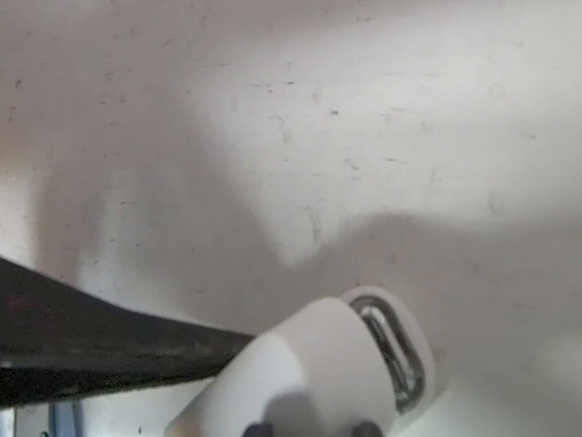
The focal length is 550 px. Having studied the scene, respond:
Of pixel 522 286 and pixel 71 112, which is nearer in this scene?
pixel 522 286

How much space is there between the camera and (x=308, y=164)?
0.139 m

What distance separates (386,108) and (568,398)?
6.6cm

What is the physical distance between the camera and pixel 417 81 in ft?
0.404

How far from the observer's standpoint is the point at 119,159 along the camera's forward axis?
17.7cm

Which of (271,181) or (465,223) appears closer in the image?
(465,223)

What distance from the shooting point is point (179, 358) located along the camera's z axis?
0.376 ft

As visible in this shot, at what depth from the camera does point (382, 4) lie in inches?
5.04

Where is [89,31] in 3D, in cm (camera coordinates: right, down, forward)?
(-6.9, -6.1, 18.7)

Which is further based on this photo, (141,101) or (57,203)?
(57,203)

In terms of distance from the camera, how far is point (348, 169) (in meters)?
0.133

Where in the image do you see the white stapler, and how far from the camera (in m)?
[316, 354], 0.106 m

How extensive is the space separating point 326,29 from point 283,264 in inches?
2.23

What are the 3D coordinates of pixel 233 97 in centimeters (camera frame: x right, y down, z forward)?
(-1.6, -3.2, 15.2)

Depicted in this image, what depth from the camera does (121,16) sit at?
0.179 metres

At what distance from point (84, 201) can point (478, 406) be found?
0.433ft

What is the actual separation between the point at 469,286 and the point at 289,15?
78 millimetres

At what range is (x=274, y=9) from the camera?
0.145 metres
